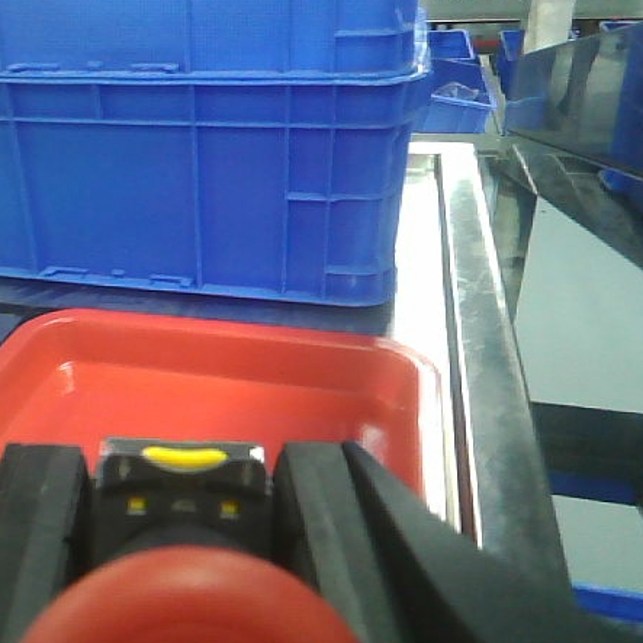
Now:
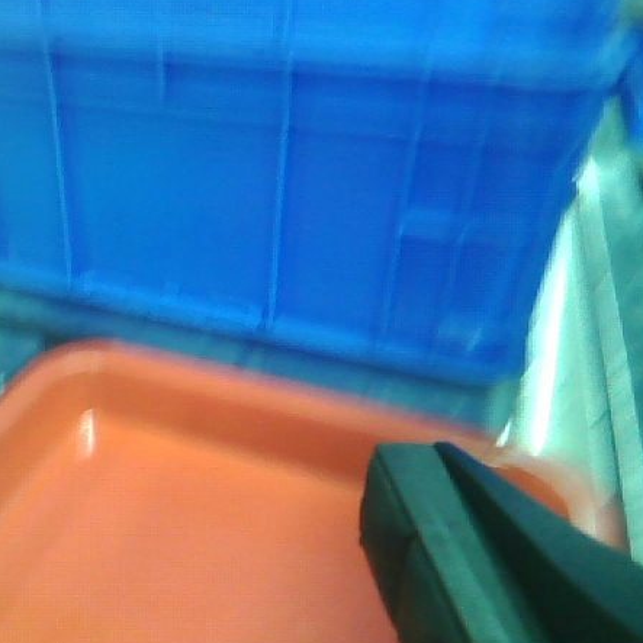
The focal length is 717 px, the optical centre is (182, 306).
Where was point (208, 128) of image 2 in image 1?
[136, 135]
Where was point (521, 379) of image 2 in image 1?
[391, 302]
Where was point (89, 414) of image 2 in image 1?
[66, 359]
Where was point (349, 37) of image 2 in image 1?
[233, 60]
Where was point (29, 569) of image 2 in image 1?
hidden
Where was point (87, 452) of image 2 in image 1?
[68, 386]
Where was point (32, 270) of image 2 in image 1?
[3, 263]
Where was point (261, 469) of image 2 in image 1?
[200, 382]
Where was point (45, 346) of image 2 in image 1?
[22, 320]
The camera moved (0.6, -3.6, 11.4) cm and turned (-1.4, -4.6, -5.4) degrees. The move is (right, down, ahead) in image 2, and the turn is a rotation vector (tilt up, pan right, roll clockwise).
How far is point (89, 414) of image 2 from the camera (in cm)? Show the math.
In image 1: (66, 359)
Lens distortion: small
With the camera's turn undone = (66, 359) rotated by (1.4, 4.6, 5.4) degrees = (121, 333)
Shift in y = 333 - 414 = -81 px
Pixels from centre = 333 - 306 = 27 px
Depth = (focal length * move down - pixels from centre * move ahead) / shift = (717 * (-3.6) - 27 * 11.4) / (-81) = (-2581.2 - 307.8) / (-81) = -2889 / (-81) = 35.7 cm
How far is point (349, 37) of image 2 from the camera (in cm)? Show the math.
In image 1: (233, 60)
Lens distortion: small
With the camera's turn undone = (233, 60) rotated by (1.4, 4.6, 5.4) degrees = (316, 46)
Shift in x = 316 - 349 = -33 px
Pixels from centre = 316 - 182 = 134 px
Depth = (focal length * move right - pixels from centre * move ahead) / shift = (717 * 0.6 - 134 * 11.4) / (-33) = (430.2 - 1527.6) / (-33) = -1097.4 / (-33) = 33.3 cm
